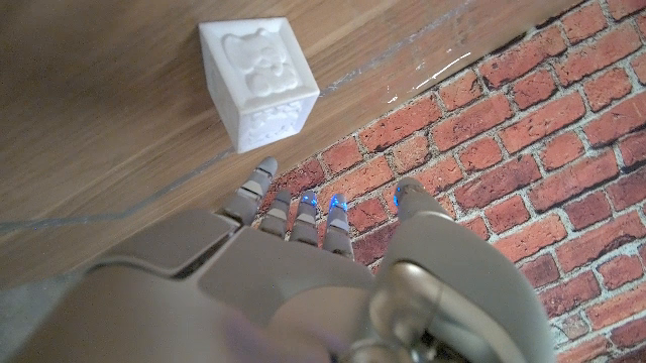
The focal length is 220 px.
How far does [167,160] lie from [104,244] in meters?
0.25

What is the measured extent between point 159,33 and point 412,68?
320 millimetres

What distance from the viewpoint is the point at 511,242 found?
49.4cm

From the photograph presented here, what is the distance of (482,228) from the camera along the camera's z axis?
0.50 meters

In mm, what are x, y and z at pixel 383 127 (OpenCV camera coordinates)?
(129, -129, 512)

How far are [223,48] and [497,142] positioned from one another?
57.3 cm

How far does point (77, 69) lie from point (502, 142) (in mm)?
639

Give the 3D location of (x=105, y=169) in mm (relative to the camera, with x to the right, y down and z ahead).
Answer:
(-183, -15, 186)

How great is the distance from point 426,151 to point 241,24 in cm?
46.8

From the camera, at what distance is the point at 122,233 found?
1.155 ft

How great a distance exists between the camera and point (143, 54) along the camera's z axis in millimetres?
117

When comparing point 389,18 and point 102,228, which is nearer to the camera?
point 389,18

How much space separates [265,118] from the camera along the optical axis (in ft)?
0.42

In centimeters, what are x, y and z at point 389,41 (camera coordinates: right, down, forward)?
(6.4, -14.0, 23.1)

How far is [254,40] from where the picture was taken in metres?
0.12

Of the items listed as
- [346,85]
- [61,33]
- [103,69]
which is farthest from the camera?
[346,85]

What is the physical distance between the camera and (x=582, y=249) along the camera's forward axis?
48.5 centimetres

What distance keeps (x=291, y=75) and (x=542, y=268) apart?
651 millimetres

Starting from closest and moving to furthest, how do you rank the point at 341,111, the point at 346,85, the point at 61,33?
the point at 61,33
the point at 346,85
the point at 341,111

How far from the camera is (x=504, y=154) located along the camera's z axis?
1.622 feet

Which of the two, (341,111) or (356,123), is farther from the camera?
(356,123)

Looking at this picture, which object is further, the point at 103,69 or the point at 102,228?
the point at 102,228

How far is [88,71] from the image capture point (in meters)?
0.11
